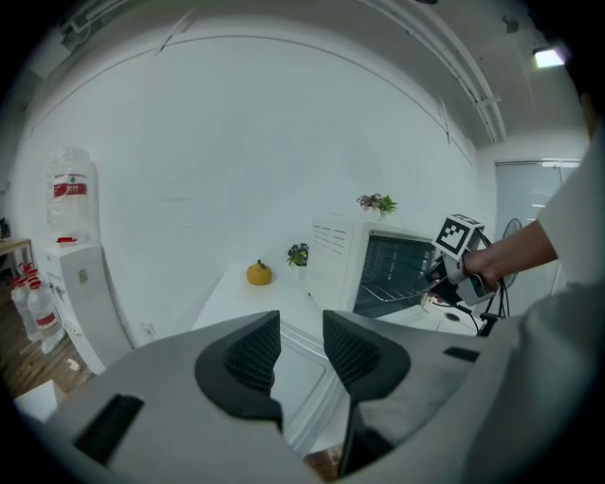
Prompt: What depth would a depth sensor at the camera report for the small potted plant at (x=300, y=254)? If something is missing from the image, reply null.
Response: 59.8 centimeters

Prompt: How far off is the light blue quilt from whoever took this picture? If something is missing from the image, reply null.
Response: null

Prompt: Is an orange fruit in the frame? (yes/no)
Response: yes

